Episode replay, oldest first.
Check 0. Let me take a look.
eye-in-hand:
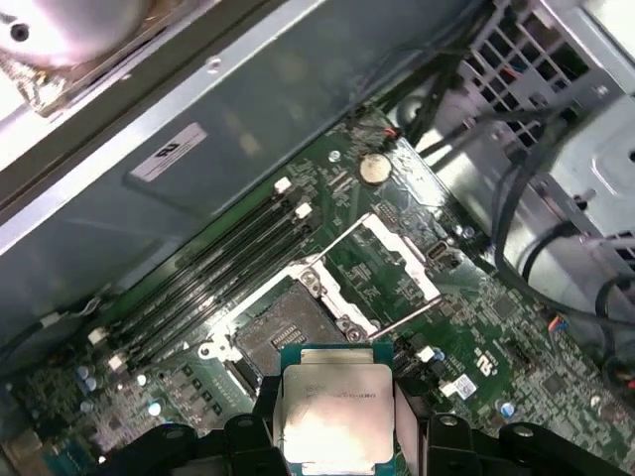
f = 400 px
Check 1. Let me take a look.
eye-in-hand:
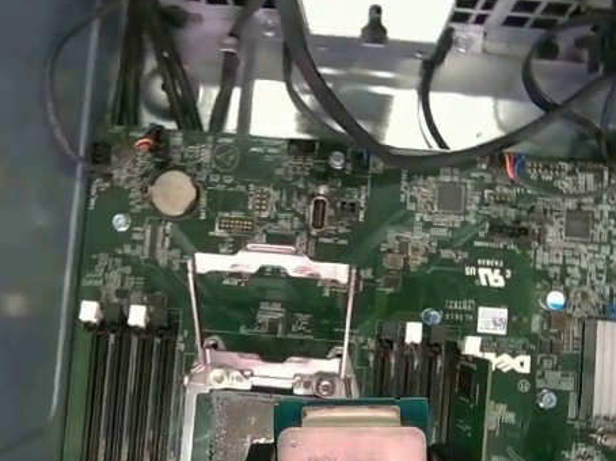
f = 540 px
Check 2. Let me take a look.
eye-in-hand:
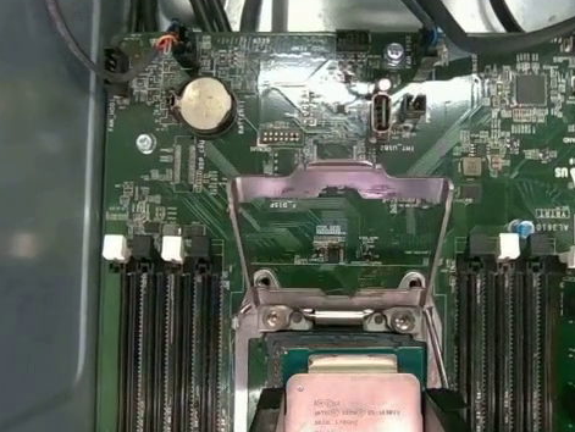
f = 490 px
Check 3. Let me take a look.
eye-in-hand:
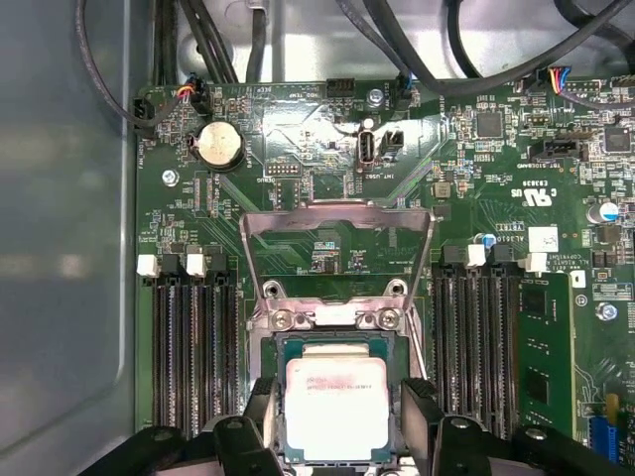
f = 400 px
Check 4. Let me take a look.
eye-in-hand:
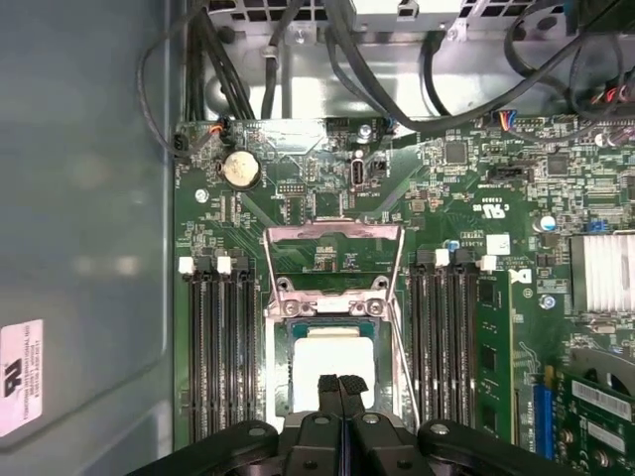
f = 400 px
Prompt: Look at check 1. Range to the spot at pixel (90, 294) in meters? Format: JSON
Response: {"answer_m": 0.241}

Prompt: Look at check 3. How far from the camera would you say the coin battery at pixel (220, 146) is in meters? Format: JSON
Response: {"answer_m": 0.175}

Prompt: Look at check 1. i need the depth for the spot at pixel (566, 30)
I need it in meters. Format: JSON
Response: {"answer_m": 0.253}

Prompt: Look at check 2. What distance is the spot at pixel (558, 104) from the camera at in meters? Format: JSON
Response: {"answer_m": 0.175}

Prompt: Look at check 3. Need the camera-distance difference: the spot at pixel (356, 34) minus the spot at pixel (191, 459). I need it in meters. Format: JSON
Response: {"answer_m": 0.097}

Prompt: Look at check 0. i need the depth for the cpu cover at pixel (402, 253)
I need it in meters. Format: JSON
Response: {"answer_m": 0.256}

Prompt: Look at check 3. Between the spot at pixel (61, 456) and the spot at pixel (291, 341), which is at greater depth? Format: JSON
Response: {"answer": "spot at pixel (291, 341)"}

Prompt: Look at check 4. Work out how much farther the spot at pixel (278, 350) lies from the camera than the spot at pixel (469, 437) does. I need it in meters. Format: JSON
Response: {"answer_m": 0.116}

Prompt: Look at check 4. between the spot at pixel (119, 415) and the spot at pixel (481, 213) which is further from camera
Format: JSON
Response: {"answer": "spot at pixel (481, 213)"}

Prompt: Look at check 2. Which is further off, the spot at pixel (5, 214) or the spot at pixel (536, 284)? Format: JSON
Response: {"answer": "spot at pixel (536, 284)"}

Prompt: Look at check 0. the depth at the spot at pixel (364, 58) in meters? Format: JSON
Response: {"answer_m": 0.205}

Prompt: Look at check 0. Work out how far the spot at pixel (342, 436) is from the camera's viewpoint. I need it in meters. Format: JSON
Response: {"answer_m": 0.152}

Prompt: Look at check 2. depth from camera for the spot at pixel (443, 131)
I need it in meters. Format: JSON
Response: {"answer_m": 0.179}

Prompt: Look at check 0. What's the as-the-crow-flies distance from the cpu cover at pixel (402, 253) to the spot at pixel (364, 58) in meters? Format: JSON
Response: {"answer_m": 0.120}

